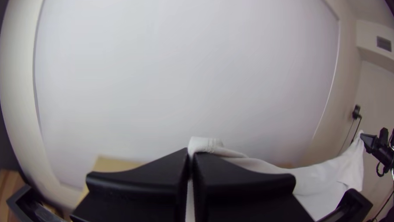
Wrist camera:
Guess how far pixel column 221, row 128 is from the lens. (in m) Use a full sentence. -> The estimated depth of pixel column 221, row 128 from the camera is 0.683 metres.
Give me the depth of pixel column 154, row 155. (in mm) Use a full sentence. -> Pixel column 154, row 155 sits 660 millimetres from the camera.
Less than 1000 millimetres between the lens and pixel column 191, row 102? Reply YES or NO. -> YES
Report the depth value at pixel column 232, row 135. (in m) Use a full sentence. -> The range from the camera to pixel column 232, row 135 is 0.713 metres.
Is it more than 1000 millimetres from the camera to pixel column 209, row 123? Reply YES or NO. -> NO
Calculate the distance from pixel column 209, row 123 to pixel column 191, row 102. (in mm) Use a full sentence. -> From pixel column 209, row 123 to pixel column 191, row 102 it is 128 millimetres.
